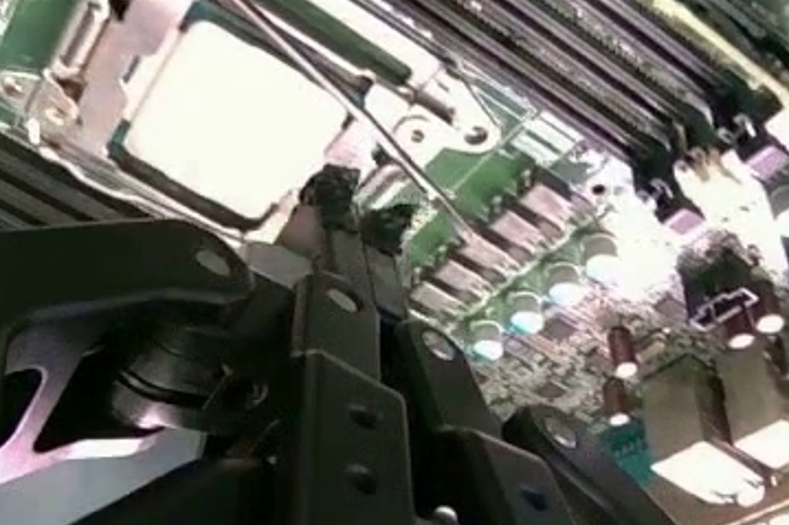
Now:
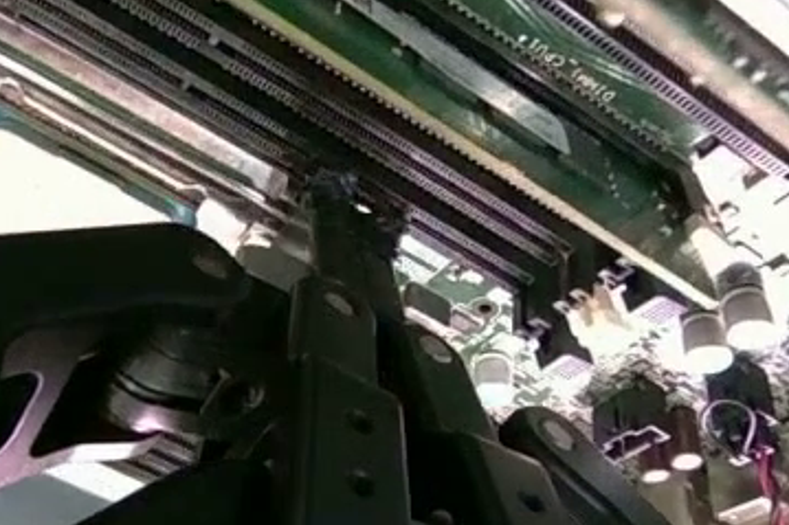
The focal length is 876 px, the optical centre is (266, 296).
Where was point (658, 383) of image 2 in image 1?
[743, 257]
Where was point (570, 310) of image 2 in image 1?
[687, 170]
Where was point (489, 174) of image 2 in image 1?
[619, 58]
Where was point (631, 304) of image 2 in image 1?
[745, 155]
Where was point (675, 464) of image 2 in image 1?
[760, 327]
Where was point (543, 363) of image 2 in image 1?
[662, 218]
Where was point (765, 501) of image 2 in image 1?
out of view
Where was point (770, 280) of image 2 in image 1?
out of view
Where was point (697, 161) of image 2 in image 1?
out of view
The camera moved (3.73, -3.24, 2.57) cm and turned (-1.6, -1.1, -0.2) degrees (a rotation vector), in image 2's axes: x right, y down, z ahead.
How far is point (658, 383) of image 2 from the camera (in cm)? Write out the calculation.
Same point in image 1: (743, 257)
Lens distortion: small
Without the rotation = (743, 257) rotated by (1.6, 1.1, 0.2) degrees = (766, 234)
Disparity in y = 234 - 383 = -149 px
Pixels from centre = 234 - 296 = -62 px
Depth = (focal length * move down - pixels from centre * move ahead) / disparity = (876 * (-3.24) - (-62) * 2.57) / (-149) = (-2838.24 - (-159.34)) / (-149) = -2678.9 / (-149) = 18.0 cm
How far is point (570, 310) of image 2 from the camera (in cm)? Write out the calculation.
Same point in image 1: (687, 170)
Lens distortion: small
Without the rotation = (687, 170) rotated by (1.6, 1.1, 0.2) degrees = (710, 145)
Disparity in y = 145 - 310 = -165 px
Pixels from centre = 145 - 296 = -151 px
Depth = (focal length * move down - pixels from centre * move ahead) / disparity = (876 * (-3.24) - (-151) * 2.57) / (-165) = (-2838.24 - (-388.07)) / (-165) = -2450.17 / (-165) = 14.8 cm
